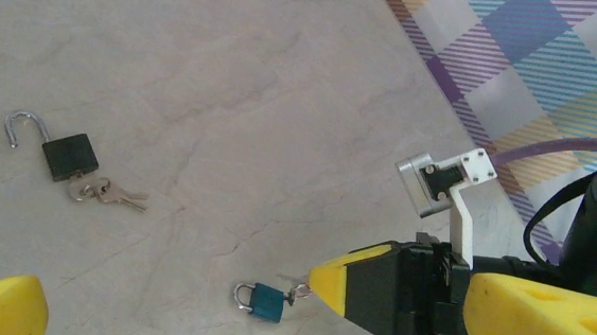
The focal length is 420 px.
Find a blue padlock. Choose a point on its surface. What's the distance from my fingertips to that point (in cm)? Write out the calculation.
Where the fingertips would meet: at (255, 298), depth ~ 9.3 cm
Blue padlock: at (265, 304), depth ~ 31.8 cm
Ahead = object depth - fingertip depth = 31.8 - 9.3 = 22.5 cm
Right of the fingertips ~ 1.0 cm
Down from the fingertips ~ 9.0 cm
Straight-line distance = sqrt(ahead**2 + right**2 + down**2) = sqrt(22.5**2 + 1.0**2 + 9.0**2) = 24.3 cm
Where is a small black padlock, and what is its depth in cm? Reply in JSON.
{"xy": [70, 156], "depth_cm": 29.7}
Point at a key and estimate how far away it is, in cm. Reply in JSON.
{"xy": [110, 193], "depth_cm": 31.0}
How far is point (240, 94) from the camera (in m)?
0.42
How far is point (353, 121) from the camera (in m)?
0.50
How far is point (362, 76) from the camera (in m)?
0.55
